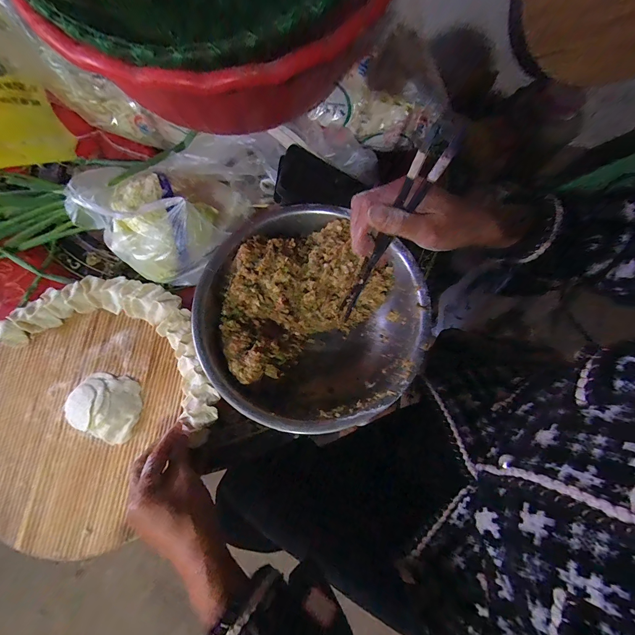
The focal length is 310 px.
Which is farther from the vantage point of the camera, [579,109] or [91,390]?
[579,109]

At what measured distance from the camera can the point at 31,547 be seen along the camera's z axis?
0.360 meters

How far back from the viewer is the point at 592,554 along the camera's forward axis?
18.1 centimetres

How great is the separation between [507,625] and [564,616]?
0.546 ft

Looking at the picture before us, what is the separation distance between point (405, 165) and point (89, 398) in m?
0.558

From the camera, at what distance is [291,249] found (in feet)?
1.300

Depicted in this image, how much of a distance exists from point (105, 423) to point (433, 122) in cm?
59.3

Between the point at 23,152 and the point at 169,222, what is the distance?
0.867ft

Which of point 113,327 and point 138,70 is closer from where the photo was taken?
point 138,70

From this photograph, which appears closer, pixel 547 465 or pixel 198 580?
pixel 547 465

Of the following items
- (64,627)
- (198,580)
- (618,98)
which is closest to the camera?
(198,580)

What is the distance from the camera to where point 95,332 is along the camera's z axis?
0.430 m

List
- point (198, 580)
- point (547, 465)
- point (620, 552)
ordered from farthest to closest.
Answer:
point (198, 580)
point (547, 465)
point (620, 552)

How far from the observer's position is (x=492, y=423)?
1.283ft

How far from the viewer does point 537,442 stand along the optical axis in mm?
251

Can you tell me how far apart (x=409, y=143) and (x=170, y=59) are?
13.66 inches

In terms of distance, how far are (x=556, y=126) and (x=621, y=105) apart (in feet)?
0.436

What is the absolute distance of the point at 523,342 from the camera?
58.7 cm

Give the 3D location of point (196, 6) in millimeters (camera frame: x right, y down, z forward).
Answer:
(-137, -353, 350)

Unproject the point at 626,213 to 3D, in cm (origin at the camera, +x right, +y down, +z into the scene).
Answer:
(30.2, -10.2, 30.5)

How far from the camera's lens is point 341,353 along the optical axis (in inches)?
16.90

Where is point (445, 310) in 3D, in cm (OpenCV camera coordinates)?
(37.7, -2.2, 91.8)

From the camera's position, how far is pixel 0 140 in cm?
41.4
